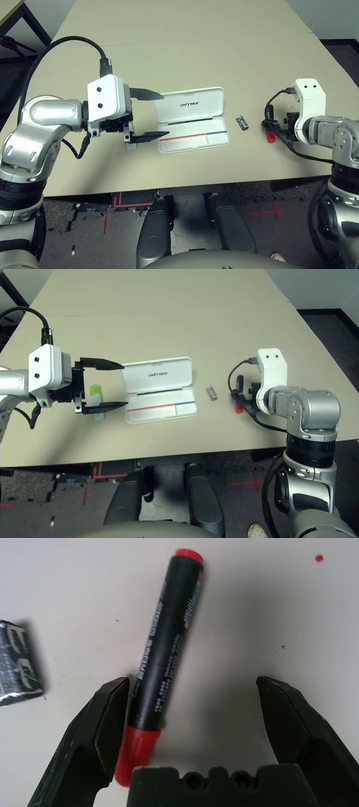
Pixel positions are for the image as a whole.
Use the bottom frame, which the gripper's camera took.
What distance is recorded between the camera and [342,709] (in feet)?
0.41

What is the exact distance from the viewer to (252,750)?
0.13m

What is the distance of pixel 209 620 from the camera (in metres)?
0.13

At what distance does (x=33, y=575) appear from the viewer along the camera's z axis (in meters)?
0.13

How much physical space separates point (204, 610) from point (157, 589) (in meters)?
0.03

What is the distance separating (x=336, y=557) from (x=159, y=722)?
5.62 inches

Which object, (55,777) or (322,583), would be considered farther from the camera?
(322,583)

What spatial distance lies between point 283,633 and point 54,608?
0.14 meters

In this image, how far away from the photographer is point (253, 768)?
0.415ft

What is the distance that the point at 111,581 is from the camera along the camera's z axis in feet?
0.43

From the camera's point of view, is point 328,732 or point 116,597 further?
point 116,597

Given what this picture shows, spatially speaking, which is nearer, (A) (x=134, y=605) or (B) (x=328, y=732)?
(B) (x=328, y=732)

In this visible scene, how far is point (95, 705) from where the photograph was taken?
0.09m

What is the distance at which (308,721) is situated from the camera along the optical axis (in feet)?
0.26

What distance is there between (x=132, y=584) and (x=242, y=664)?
0.08 metres

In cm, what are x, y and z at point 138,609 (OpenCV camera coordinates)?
(-2.2, -3.7, 13.2)

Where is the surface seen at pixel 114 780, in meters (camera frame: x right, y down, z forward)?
(-0.036, 0.063, 0.127)
